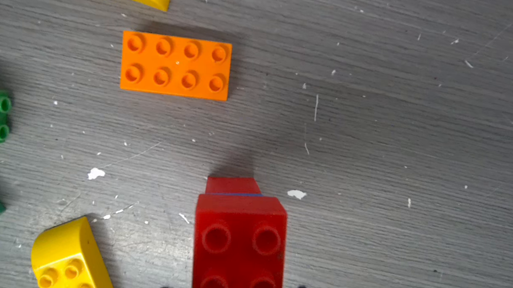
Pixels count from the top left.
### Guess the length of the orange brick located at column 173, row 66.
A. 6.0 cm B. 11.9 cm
A. 6.0 cm

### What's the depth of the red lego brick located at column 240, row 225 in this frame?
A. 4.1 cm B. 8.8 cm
B. 8.8 cm

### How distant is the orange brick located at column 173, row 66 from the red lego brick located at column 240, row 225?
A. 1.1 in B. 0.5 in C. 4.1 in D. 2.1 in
C. 4.1 in

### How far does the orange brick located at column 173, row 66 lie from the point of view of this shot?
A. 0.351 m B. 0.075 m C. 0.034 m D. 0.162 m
D. 0.162 m

